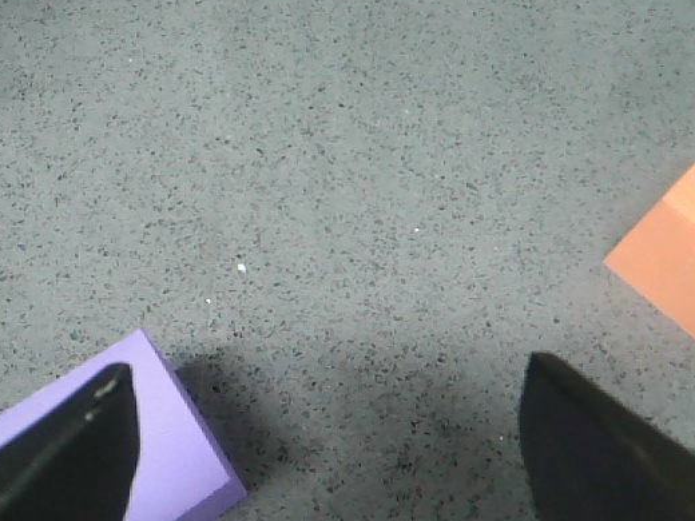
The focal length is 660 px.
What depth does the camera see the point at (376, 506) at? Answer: 26 centimetres or so.
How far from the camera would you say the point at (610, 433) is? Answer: Looks like 9 centimetres.
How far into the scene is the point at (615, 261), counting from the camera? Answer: I'd estimate 30 centimetres.
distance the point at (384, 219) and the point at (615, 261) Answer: Roughly 11 centimetres.
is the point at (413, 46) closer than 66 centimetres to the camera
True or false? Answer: true
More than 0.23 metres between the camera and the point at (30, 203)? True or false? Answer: true
